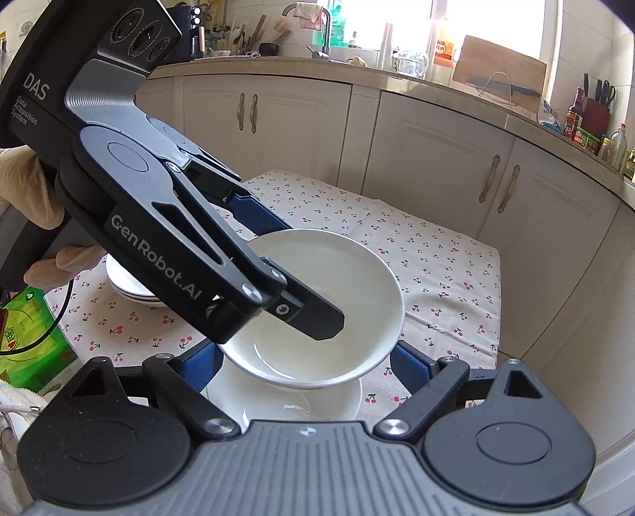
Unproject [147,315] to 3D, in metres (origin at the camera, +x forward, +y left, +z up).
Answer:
(0.320, 0.194, -0.052)

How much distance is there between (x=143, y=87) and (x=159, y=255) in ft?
5.193

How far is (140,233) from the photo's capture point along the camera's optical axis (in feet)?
0.224

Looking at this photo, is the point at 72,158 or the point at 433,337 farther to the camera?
the point at 433,337

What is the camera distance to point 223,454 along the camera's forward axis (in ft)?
0.152

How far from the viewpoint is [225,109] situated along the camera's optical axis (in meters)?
0.957

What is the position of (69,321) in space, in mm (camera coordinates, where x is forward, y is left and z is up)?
(288, 309, -63)

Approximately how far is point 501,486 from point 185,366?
0.328ft

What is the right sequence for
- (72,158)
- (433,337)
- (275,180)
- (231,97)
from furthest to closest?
(231,97)
(275,180)
(433,337)
(72,158)

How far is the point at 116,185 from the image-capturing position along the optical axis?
0.208ft

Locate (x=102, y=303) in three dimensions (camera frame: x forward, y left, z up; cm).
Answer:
(32.5, 27.4, -4.0)

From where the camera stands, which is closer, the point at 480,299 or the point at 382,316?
the point at 382,316

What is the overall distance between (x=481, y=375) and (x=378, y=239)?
16.88 inches

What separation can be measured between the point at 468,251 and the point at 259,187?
0.449 m

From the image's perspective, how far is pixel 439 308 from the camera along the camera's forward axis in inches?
14.81

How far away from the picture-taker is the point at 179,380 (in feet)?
0.248

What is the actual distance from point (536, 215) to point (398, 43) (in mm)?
863

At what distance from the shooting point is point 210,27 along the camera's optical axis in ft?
4.025

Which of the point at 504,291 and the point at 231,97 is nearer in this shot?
the point at 504,291

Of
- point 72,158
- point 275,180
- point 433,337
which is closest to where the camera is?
point 72,158

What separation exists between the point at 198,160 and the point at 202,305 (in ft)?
0.364

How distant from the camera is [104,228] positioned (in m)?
0.067

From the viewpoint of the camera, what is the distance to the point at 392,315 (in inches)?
5.90
